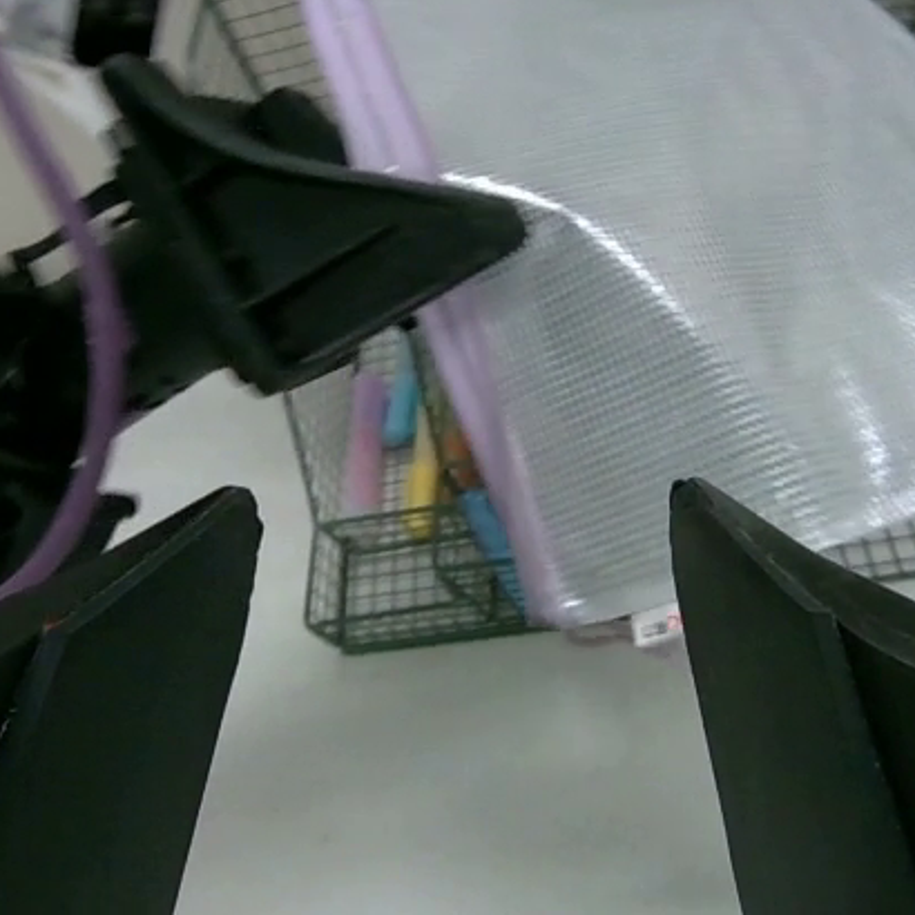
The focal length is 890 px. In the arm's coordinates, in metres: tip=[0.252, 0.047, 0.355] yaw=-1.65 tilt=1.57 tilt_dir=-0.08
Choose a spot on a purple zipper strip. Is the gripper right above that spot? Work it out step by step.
Purple zipper strip: pixel (387, 139)
Where the gripper would land: (694, 884)
Gap right in the picture ≈ -0.044 m
Gap up in the picture ≈ 0.180 m
Picture right, in the arm's axes = (cos(yaw), sin(yaw)) = (cos(-1.65), sin(-1.65)) = (-0.079, -0.997)
Picture up, in the arm's axes = (-sin(yaw), cos(yaw)) = (0.997, -0.079)
Move = gap right × picture right + gap up × picture up = -0.044 × (-0.079, -0.997) + 0.180 × (0.997, -0.079) = (0.183, 0.030) m
New position = tip + move = (0.252, 0.047) + (0.183, 0.030) = (0.435, 0.077) m
Length of the move = √(0.183² + 0.030²) = 0.185 m
Lined up (within 0.02 m)? 0.185 ≥ 0.02, so no
